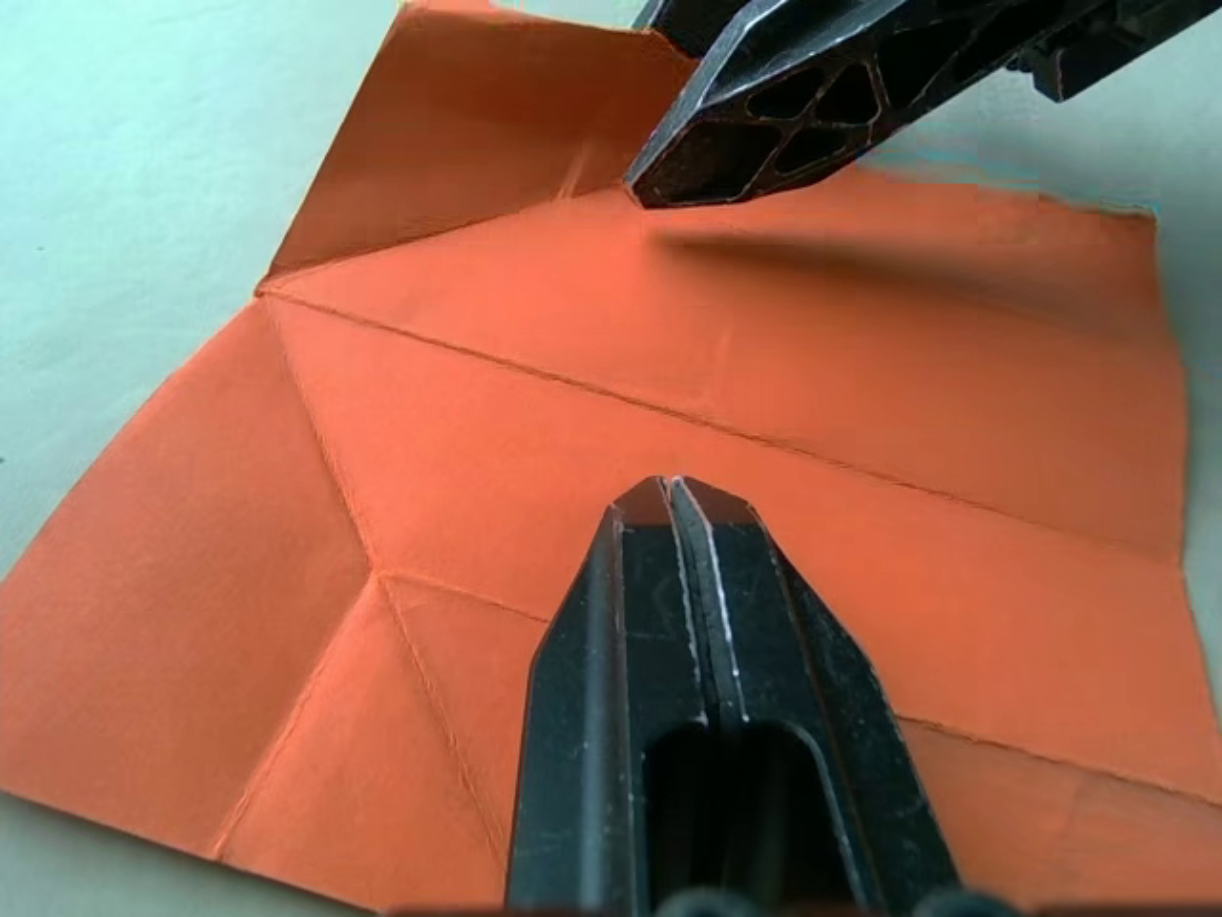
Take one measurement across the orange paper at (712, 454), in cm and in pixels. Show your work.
Actual size: about 15.6 cm
Edge pixels: (103, 456), (1185, 453)
Size in the image = sqrt((1185 - 103)^2 + (456 - 453)^2) = 1082 px
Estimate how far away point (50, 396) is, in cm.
10.2
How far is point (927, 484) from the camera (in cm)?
10.6
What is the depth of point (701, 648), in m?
0.06
